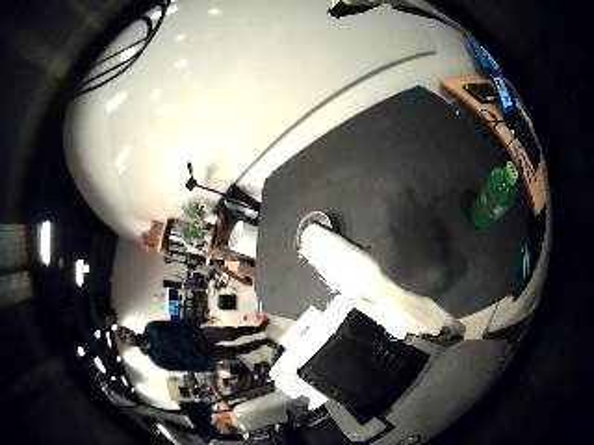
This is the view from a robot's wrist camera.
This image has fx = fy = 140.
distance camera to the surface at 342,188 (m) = 0.54
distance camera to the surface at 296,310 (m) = 0.49
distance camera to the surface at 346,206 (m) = 0.51
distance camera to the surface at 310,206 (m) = 0.63
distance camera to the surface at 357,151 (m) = 0.55
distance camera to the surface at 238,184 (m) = 1.23
